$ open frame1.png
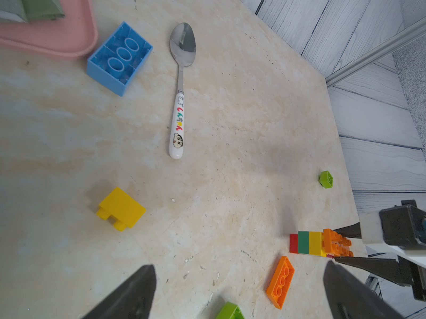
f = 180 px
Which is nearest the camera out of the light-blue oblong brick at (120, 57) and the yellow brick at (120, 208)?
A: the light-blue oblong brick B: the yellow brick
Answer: B
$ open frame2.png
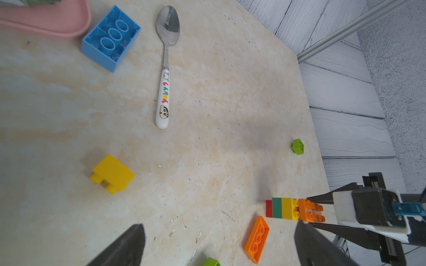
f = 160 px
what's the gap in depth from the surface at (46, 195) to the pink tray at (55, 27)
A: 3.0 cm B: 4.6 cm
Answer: A
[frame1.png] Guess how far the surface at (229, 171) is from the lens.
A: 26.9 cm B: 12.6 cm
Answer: A
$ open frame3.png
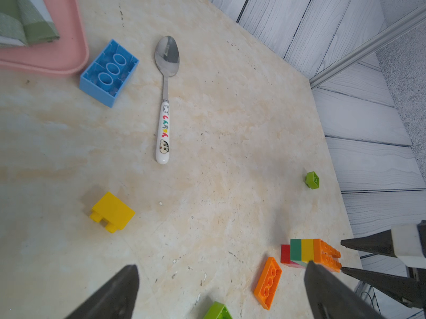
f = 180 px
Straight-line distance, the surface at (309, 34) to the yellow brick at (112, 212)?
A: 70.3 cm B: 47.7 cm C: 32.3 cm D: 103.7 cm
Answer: A
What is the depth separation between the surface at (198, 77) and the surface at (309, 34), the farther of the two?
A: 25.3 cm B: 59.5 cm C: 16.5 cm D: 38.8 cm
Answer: A
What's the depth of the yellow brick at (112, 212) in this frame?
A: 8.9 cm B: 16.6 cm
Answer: B
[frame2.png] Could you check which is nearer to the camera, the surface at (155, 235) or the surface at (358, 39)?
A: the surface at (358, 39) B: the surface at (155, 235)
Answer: B
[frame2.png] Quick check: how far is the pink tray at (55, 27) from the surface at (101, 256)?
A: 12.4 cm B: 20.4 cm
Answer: B
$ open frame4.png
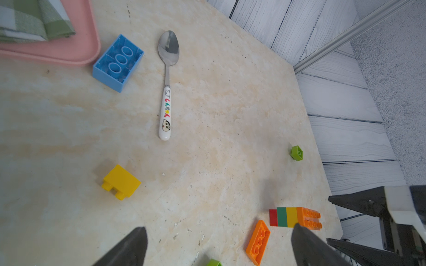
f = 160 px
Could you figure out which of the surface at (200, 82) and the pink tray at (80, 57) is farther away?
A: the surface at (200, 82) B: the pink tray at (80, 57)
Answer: A
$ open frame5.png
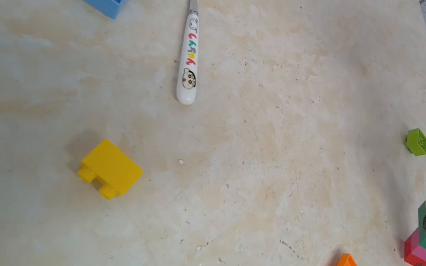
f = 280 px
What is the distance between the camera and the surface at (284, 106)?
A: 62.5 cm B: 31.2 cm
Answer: B
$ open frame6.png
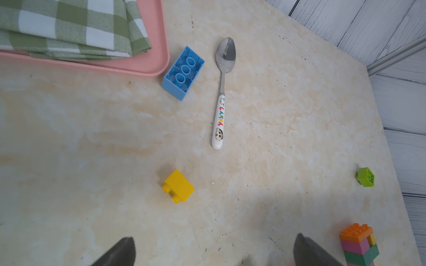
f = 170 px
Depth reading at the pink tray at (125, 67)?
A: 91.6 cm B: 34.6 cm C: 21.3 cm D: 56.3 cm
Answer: C
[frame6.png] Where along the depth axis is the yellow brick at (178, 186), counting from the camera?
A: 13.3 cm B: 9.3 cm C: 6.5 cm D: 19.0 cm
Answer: D
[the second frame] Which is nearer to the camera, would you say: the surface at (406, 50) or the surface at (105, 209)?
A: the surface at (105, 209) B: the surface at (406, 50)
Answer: A
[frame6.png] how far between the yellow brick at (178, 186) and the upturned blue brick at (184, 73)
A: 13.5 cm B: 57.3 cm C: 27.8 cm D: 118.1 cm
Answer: A
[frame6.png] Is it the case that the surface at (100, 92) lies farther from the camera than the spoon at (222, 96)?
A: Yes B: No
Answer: B
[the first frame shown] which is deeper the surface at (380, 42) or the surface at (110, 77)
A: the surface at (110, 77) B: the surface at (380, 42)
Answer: B
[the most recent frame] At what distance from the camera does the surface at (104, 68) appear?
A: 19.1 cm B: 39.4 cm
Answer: A
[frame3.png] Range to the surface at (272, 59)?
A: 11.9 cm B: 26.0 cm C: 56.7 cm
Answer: C
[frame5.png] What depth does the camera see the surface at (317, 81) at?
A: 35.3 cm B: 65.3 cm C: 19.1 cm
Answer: A
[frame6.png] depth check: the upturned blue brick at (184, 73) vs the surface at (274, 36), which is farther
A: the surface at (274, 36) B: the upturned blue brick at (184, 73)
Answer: A
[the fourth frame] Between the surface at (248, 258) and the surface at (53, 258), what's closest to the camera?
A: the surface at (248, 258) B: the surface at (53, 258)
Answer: B
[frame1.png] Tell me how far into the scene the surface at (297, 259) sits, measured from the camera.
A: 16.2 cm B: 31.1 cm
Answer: B
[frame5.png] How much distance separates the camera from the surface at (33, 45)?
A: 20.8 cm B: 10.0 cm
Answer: A
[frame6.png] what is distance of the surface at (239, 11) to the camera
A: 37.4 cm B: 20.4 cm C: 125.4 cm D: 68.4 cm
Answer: A
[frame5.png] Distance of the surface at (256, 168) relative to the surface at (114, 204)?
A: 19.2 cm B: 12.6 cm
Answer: B
